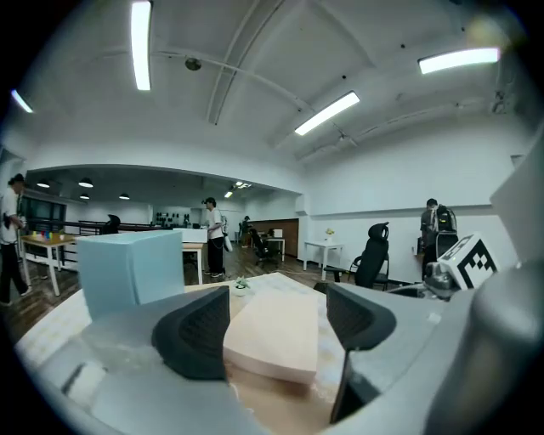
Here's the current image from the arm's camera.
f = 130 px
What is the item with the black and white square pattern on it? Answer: A white block with a printed marker
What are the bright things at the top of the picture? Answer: Ceiling lights
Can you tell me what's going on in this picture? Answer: A gripper with black fingers is over a table with a pale blue block and a flat beige piece, in a large white room where several people stand in the background.
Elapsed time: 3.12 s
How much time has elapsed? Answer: 3.12 s
Which one's further back, the point at (260, 108) or the spot at (276, 336)? Answer: The point at (260, 108) is the more distant one.
What distance is the point at (235, 285) from the camera at? Answer: Depth: 56 centimetres.
